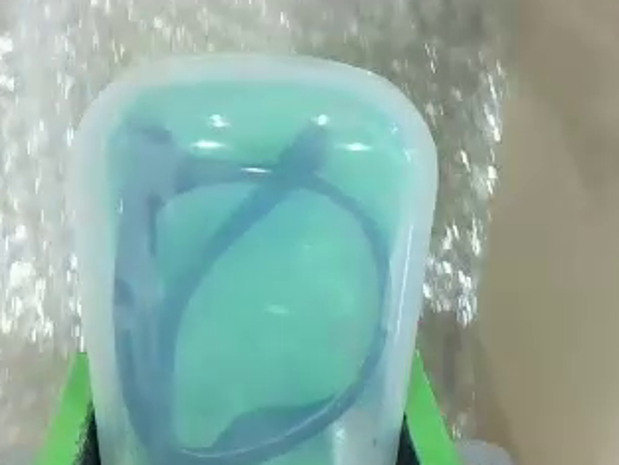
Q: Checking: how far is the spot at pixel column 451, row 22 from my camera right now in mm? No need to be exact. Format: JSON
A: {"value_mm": 195}
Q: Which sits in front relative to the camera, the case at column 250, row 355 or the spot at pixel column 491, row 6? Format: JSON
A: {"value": "case at column 250, row 355"}
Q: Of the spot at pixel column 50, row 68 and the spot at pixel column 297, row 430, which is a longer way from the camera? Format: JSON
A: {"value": "spot at pixel column 50, row 68"}
